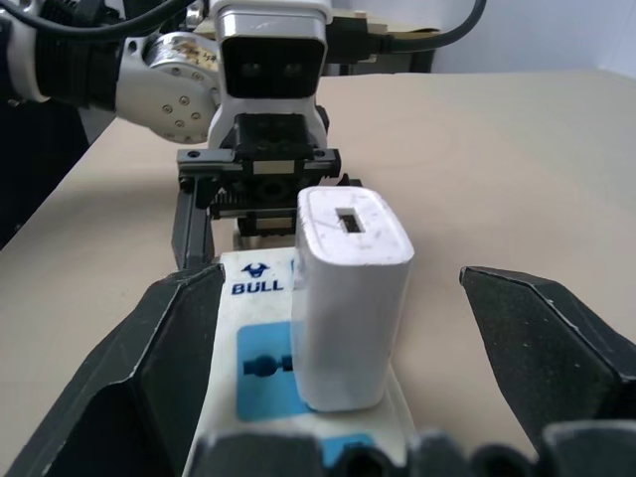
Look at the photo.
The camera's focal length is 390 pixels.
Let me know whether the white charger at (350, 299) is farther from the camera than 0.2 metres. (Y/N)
N
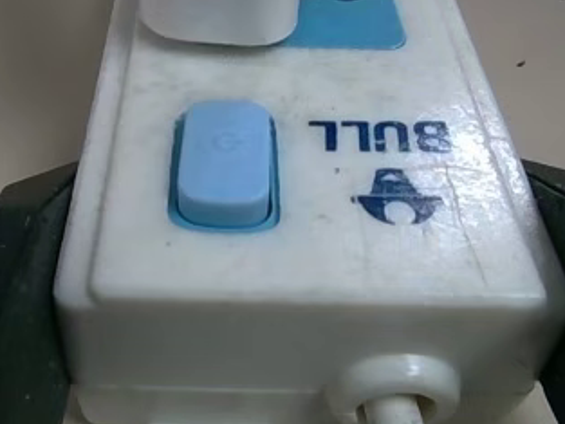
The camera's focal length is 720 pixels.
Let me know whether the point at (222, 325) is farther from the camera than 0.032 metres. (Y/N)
Y
